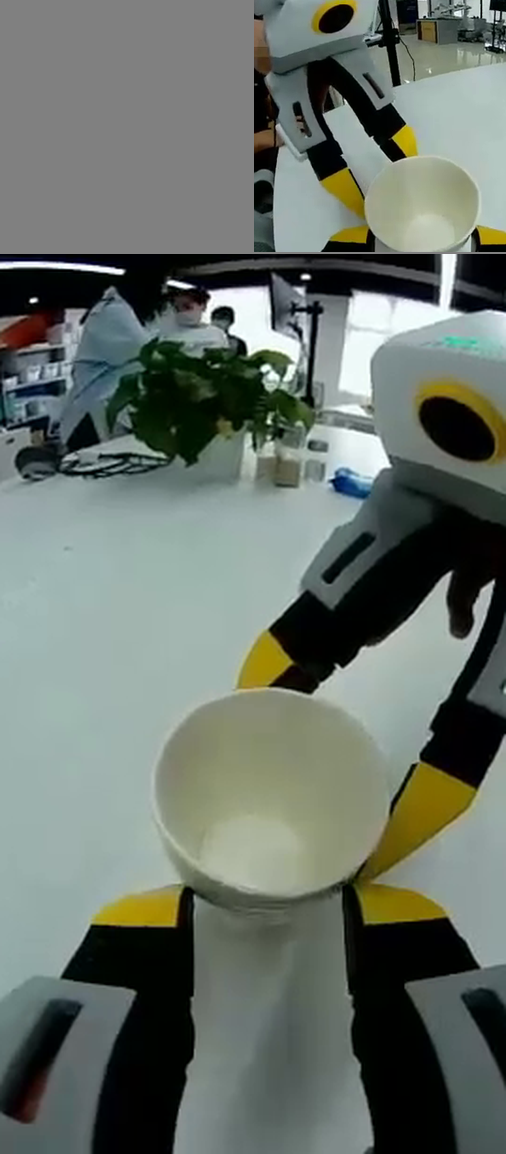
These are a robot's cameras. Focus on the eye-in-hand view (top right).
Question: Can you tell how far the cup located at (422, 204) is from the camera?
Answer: 5.4 in

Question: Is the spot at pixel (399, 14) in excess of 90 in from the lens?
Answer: Yes

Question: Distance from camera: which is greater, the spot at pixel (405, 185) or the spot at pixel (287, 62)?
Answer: The spot at pixel (405, 185)

